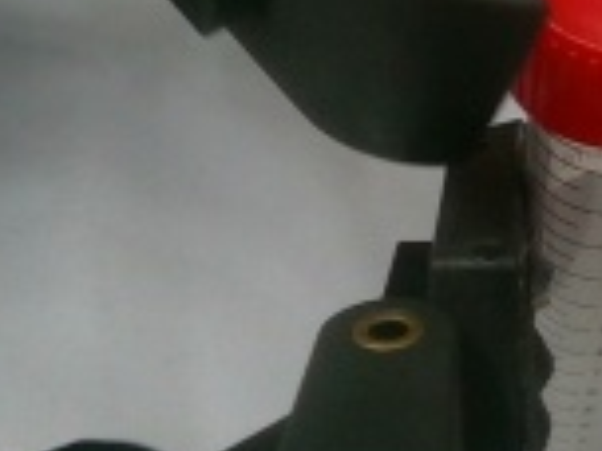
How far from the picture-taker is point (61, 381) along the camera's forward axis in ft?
0.770

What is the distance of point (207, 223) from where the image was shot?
0.843 feet

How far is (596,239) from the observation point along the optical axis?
8.4 cm

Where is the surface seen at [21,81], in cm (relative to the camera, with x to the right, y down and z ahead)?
(-8.7, -4.8, 30.4)

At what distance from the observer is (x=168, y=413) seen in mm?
225

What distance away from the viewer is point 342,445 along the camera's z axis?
61 millimetres

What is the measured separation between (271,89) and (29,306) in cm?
9.5

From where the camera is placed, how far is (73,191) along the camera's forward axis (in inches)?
10.70

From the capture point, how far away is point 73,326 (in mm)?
244

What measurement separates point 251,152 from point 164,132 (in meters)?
0.029

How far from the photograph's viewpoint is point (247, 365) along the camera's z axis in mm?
228

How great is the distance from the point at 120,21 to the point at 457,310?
26.1cm

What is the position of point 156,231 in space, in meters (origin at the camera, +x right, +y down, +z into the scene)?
(-0.038, 0.001, 0.258)

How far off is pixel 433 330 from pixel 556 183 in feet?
0.068

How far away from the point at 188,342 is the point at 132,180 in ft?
0.196

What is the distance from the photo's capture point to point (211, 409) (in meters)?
0.223

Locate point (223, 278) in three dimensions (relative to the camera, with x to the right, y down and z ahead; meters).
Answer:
(-0.019, 0.014, 0.245)
